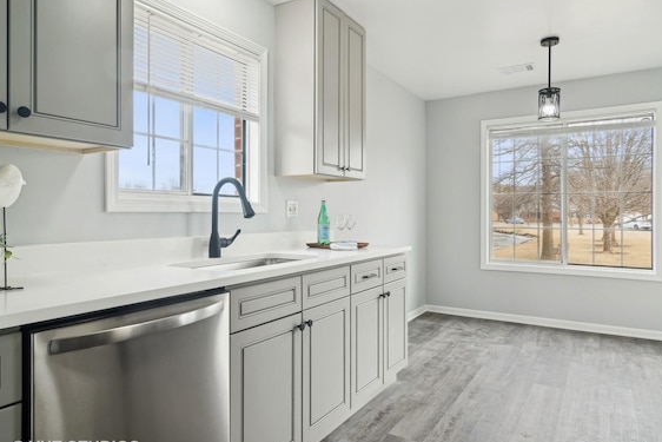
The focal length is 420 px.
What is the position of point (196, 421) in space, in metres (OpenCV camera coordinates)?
(-0.47, 0.70, 1.50)

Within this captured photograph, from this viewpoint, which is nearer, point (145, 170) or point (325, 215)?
point (145, 170)

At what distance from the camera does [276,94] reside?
2.84m

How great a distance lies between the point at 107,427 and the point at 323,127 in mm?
2013

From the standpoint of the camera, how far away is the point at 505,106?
4.67 metres

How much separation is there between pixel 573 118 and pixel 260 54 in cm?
334

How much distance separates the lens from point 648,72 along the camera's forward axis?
3.94m

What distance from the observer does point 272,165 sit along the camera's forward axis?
2820 mm

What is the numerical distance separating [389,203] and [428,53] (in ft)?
4.86

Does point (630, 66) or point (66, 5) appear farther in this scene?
point (630, 66)

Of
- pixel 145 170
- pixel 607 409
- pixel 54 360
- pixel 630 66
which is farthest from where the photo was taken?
pixel 630 66

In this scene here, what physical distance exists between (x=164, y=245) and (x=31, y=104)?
87 centimetres

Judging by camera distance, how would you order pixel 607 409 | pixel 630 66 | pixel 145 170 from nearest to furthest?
1. pixel 145 170
2. pixel 607 409
3. pixel 630 66

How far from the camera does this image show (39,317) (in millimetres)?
1094

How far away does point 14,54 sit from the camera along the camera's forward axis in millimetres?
1366

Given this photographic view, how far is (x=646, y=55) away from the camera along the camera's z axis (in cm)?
362

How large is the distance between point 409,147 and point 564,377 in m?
2.76

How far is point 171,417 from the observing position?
1.42m

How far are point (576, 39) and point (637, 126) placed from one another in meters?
1.38

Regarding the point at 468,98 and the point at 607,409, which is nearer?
the point at 607,409

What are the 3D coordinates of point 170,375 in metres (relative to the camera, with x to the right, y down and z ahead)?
(-0.53, 0.51, 1.42)

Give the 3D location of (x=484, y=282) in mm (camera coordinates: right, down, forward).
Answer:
(1779, 707, 4831)

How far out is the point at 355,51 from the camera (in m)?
3.09
